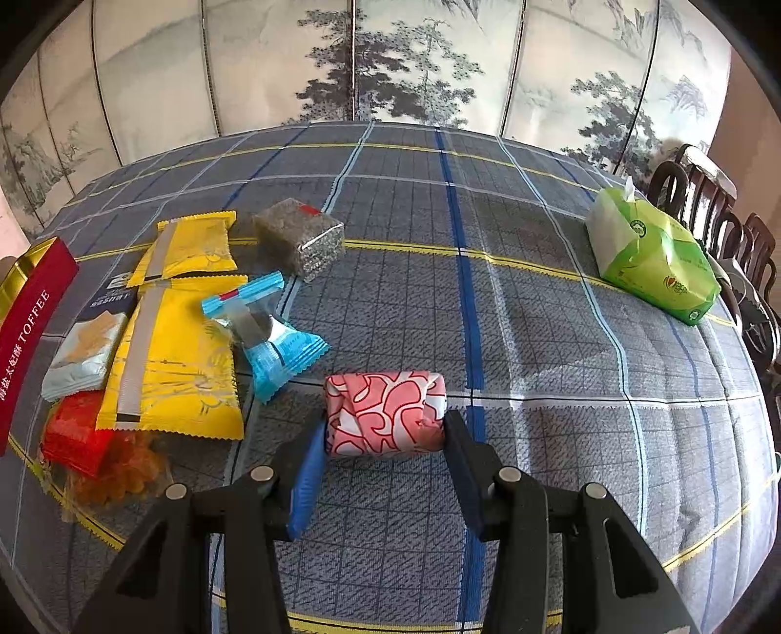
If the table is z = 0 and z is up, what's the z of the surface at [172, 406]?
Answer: Roughly 2.1 cm.
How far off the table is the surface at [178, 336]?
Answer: Roughly 2.4 cm.
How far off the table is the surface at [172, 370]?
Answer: Roughly 2.3 cm.
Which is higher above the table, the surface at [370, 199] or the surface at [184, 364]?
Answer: The surface at [184, 364].
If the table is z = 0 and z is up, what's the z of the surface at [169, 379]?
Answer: Roughly 2.3 cm.
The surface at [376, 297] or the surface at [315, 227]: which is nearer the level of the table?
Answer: The surface at [376, 297].
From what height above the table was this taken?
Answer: Roughly 12.6 cm.
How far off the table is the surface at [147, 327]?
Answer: Roughly 3.2 cm.
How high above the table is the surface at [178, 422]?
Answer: Roughly 1.7 cm.
